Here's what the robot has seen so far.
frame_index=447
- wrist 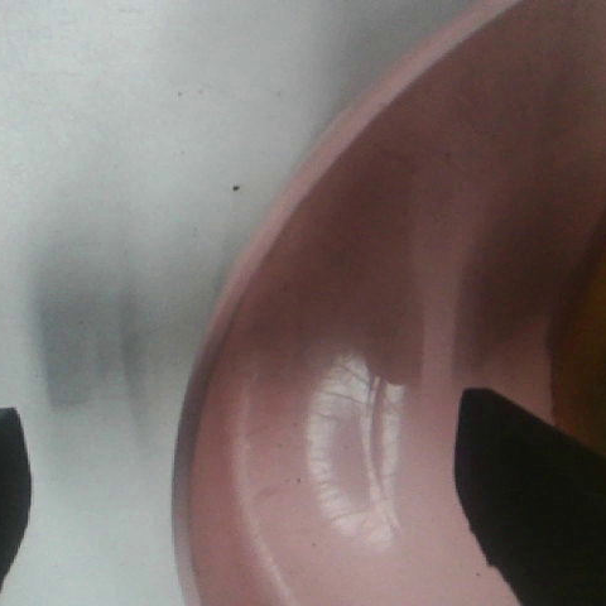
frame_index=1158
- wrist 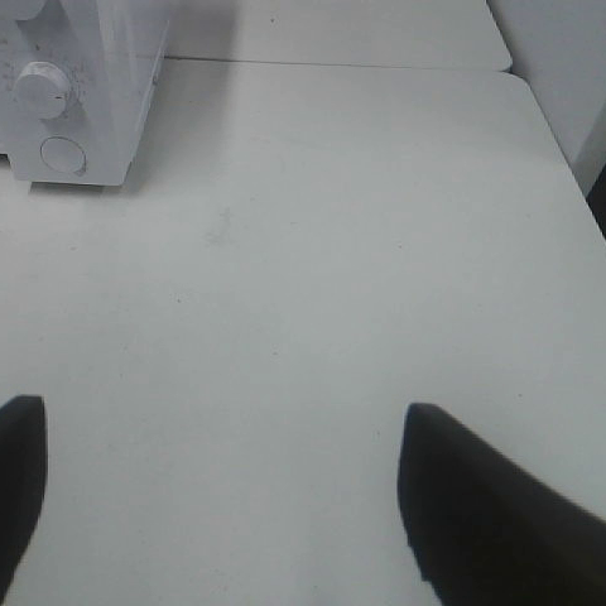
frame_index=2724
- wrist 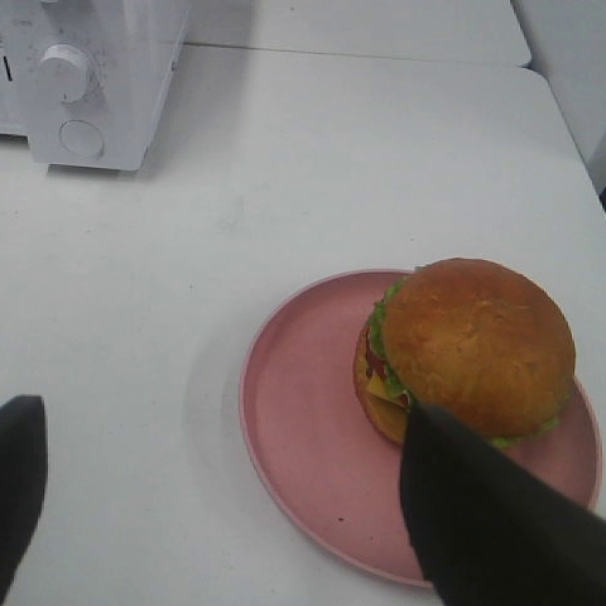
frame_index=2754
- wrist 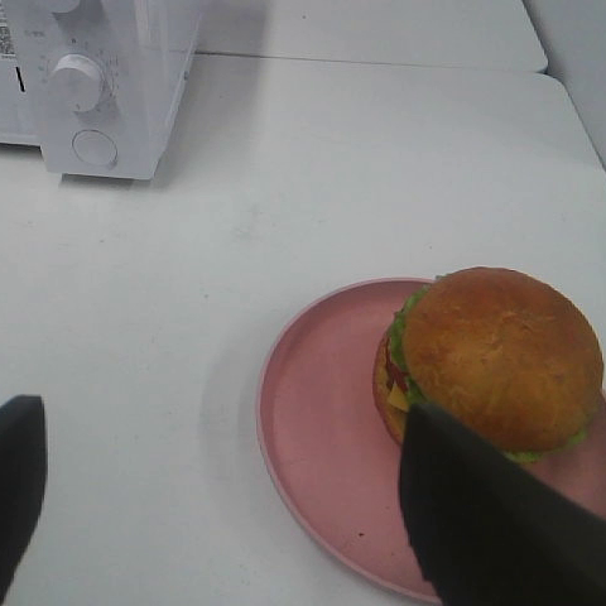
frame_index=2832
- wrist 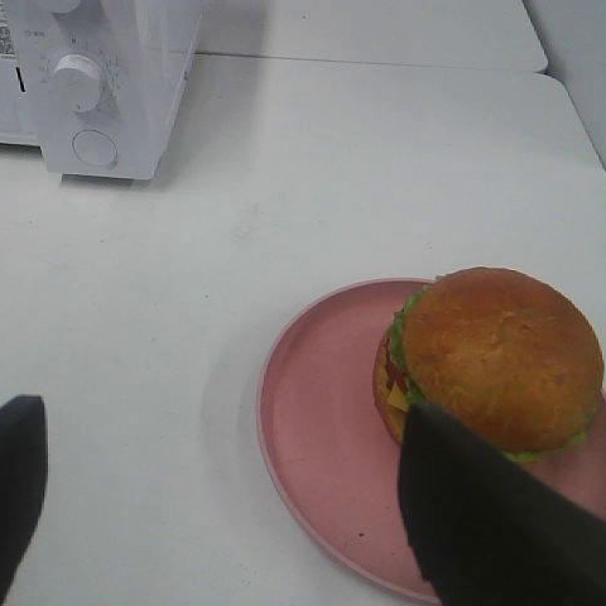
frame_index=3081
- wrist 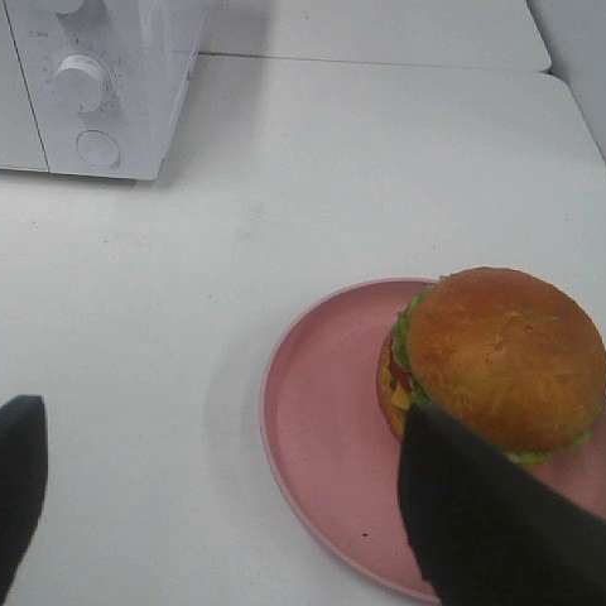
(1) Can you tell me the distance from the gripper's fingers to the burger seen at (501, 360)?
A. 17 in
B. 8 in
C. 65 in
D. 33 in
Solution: B
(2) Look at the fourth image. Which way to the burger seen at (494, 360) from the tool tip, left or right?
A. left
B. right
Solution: B
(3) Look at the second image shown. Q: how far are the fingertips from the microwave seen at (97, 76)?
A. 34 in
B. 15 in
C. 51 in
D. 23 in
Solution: B
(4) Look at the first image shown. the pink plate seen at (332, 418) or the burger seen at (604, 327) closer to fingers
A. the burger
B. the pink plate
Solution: B
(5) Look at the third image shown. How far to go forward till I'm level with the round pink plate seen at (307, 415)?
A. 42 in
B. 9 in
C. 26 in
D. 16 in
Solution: B
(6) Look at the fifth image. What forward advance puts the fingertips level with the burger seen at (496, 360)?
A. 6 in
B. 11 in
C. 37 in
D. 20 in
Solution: A
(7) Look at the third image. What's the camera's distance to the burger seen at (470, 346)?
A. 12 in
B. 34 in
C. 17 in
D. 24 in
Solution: A
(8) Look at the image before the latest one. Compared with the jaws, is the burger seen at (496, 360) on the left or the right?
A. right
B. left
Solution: A
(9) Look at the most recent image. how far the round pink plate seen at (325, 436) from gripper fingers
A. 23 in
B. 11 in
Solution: B
